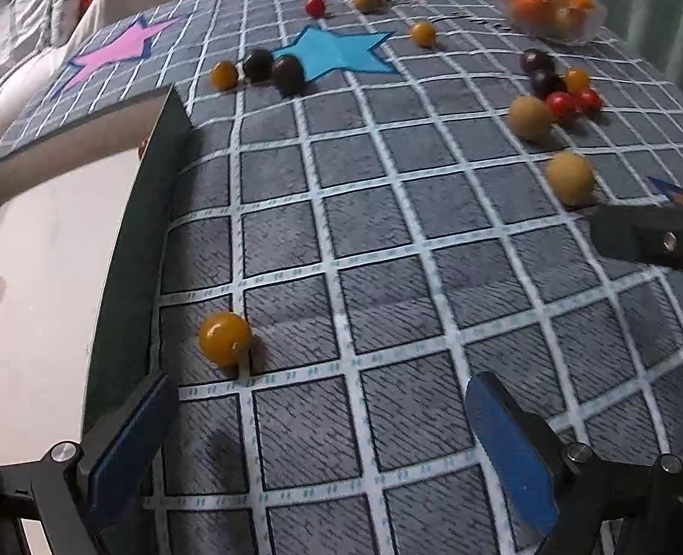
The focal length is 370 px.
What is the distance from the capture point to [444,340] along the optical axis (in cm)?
13.3

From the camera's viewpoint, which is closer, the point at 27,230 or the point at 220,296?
the point at 220,296

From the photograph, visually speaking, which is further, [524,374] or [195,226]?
[195,226]

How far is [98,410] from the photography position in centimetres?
9.7

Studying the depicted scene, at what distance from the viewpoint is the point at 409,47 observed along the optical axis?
10.07 inches

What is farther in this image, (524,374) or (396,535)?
(524,374)

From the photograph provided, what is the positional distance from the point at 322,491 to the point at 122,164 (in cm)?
22.2

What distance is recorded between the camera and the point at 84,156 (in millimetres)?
213

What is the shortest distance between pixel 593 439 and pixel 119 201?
10.29 inches

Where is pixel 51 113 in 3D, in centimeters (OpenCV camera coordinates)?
(-32.4, -18.5, 29.1)

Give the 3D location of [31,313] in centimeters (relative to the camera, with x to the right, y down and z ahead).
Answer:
(-16.9, 2.1, 15.0)

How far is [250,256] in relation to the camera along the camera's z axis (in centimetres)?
16.0

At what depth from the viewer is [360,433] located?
11.9cm

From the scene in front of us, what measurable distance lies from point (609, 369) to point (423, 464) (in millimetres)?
85

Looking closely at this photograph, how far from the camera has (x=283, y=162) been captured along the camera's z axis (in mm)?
190

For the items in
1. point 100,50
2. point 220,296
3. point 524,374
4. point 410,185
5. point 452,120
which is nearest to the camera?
point 524,374

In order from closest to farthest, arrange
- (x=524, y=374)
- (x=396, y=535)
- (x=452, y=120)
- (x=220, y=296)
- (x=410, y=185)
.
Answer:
(x=396, y=535) < (x=524, y=374) < (x=220, y=296) < (x=410, y=185) < (x=452, y=120)

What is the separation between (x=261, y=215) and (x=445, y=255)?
87 mm

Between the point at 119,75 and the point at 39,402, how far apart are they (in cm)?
34.4

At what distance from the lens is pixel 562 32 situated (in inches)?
9.60

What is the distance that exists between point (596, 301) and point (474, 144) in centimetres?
10.6

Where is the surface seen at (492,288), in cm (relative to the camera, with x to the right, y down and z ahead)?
(6.1, 0.4, 14.2)

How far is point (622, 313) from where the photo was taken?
5.07 inches
